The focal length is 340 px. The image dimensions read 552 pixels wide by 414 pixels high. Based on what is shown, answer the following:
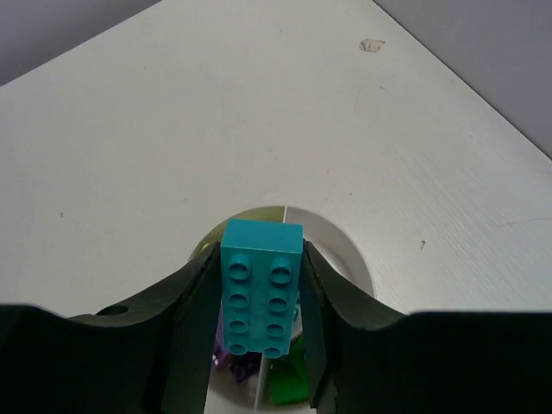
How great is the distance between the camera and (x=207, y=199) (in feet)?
1.256

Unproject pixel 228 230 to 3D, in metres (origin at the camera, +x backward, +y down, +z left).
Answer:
(-0.132, 0.007, 0.019)

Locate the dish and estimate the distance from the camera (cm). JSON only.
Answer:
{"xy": [345, 246], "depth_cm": 26.0}

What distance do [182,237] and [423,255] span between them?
252mm

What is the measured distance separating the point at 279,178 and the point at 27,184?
12.61 inches

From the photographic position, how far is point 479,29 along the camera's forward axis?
343mm

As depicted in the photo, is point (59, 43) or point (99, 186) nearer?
point (99, 186)

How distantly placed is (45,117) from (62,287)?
0.244 m

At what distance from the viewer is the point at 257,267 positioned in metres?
0.129

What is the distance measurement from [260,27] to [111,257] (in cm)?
36.1

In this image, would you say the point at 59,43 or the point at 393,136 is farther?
the point at 59,43

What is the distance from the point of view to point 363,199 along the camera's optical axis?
0.361m

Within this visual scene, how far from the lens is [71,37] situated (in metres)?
0.519

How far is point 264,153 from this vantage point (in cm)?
39.5

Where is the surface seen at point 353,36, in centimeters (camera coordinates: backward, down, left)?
(-44.2, -23.2, -10.2)

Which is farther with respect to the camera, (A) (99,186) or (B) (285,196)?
(A) (99,186)

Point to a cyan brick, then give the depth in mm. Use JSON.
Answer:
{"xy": [260, 297], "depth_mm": 138}

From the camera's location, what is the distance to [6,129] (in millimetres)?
457

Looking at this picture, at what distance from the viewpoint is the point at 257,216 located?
273 millimetres
